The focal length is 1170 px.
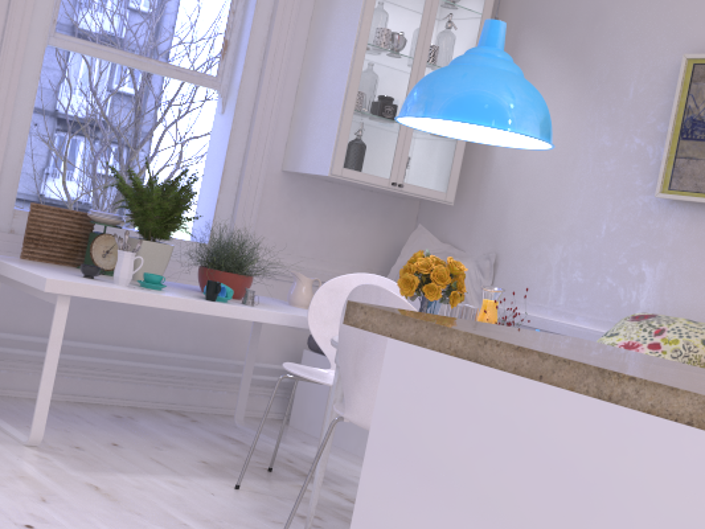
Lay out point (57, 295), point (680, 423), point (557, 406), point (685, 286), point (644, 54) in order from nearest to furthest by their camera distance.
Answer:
point (680, 423) → point (557, 406) → point (57, 295) → point (685, 286) → point (644, 54)

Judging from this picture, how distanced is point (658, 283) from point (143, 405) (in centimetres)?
237

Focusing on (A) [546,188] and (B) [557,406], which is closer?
(B) [557,406]

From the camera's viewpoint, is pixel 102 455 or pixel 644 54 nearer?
pixel 102 455

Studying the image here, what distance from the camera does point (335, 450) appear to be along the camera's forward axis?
542cm

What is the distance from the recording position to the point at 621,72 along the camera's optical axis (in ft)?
18.1

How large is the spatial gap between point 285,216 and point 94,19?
1.37 m

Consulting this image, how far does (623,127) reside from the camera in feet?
17.9

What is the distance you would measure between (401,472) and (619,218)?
3.60m

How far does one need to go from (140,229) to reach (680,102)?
237 cm

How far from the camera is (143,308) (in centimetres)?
545

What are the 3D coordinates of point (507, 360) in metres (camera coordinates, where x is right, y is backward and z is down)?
(0.24, -1.87, 0.15)

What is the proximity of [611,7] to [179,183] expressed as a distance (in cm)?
227

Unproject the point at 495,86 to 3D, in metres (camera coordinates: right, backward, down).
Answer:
(0.48, -3.97, -0.60)

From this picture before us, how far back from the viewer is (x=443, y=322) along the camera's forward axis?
212cm

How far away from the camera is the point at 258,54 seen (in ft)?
18.7

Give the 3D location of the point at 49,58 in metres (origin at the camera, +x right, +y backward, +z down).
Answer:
(-2.23, -8.46, -1.52)

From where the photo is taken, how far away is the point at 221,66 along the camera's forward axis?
569 cm

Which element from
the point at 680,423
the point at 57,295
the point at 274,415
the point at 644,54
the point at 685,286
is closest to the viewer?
the point at 680,423

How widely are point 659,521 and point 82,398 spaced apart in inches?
157

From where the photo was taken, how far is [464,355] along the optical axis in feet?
6.39

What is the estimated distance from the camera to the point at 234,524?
3728 millimetres

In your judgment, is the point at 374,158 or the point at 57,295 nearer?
the point at 57,295
